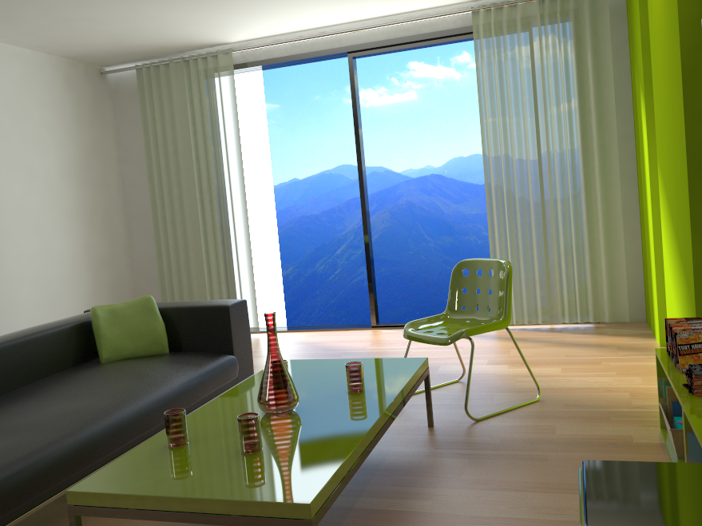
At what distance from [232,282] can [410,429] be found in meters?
3.32

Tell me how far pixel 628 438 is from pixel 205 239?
4385 millimetres

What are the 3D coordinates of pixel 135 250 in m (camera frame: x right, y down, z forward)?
(-2.12, -0.13, 6.92)

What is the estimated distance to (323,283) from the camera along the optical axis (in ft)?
40.9

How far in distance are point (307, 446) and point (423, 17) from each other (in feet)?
14.1

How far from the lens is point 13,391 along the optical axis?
3466mm

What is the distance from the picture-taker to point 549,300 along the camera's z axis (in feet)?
18.7

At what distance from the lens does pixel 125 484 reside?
219 cm

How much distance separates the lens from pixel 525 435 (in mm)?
3317

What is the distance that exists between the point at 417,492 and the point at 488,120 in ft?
11.9

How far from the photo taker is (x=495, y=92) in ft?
18.6

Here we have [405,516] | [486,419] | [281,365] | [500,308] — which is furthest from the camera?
[500,308]

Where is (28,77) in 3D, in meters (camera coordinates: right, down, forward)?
(-2.65, -1.53, 5.74)

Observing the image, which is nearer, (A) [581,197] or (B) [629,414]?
(B) [629,414]

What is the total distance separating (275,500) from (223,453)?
47 cm

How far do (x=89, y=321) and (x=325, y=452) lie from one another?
226 centimetres

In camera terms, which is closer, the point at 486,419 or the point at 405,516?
the point at 405,516

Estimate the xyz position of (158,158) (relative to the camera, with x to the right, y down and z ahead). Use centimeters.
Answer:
(-181, -98, 661)

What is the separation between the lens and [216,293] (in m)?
6.56

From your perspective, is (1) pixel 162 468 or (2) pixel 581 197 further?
(2) pixel 581 197

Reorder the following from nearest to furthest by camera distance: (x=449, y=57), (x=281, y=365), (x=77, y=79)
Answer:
(x=281, y=365), (x=77, y=79), (x=449, y=57)

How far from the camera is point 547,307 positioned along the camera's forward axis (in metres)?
5.70

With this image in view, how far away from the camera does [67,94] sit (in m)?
6.19
